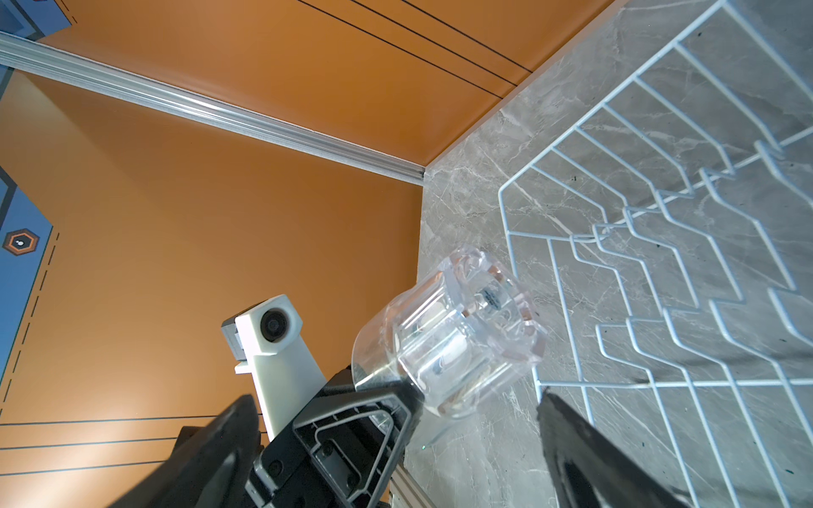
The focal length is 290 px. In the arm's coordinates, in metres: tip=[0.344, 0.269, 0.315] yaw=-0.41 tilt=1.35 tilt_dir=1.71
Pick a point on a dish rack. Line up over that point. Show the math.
Dish rack: pixel (707, 369)
Where the gripper would land: (789, 409)
Error right in the picture ≈ -0.033 m
Error up in the picture ≈ 0.027 m
Picture right, in the arm's axes = (cos(yaw), sin(yaw)) = (cos(-0.41), sin(-0.41)) = (0.917, -0.399)
Picture up, in the arm's axes = (-sin(yaw), cos(yaw)) = (0.399, 0.917)
Move = error right × picture right + error up × picture up = -0.033 × (0.917, -0.399) + 0.027 × (0.399, 0.917) = (-0.019, 0.038) m
Goal = tip + move = (0.344, 0.269) + (-0.019, 0.038) = (0.325, 0.307) m
Length of the move = √((-0.019)² + 0.038²) = 0.042 m
Already lined up (within 0.02 m)? 0.042 ≥ 0.02, so no
